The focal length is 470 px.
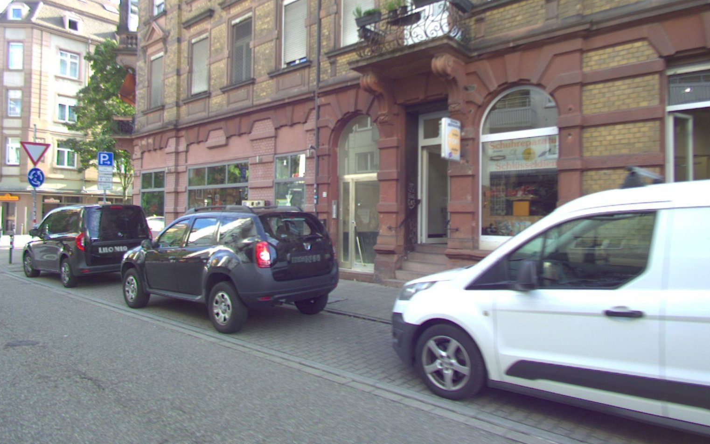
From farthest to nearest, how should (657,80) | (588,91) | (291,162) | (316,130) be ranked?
1. (291,162)
2. (316,130)
3. (588,91)
4. (657,80)

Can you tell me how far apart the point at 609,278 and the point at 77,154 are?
112 ft

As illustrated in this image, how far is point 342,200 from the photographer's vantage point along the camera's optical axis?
11.4m

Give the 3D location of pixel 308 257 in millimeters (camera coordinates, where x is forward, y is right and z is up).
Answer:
(6304, -635, -464)

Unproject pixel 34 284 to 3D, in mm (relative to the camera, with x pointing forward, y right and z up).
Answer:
(11030, -7730, -1466)

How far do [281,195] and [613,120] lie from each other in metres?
8.12

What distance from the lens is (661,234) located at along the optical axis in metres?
3.15

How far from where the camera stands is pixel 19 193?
107 ft

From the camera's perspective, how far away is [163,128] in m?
16.8

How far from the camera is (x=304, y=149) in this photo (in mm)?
12073

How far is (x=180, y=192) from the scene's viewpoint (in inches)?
629

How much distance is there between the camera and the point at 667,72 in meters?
7.07

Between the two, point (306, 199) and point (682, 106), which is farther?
point (306, 199)

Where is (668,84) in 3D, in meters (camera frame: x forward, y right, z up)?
(7.07, 4.71, 2.01)

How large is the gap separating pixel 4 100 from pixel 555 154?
131ft

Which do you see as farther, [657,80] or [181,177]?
[181,177]

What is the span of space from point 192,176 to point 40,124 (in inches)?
1042

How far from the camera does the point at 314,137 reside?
11800 mm

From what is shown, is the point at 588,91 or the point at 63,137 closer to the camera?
the point at 588,91

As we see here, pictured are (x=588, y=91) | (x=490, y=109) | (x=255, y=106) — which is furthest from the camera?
(x=255, y=106)

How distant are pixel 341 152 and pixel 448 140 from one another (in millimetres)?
2864

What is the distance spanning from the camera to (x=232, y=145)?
46.5ft

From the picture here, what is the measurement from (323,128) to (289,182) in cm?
187
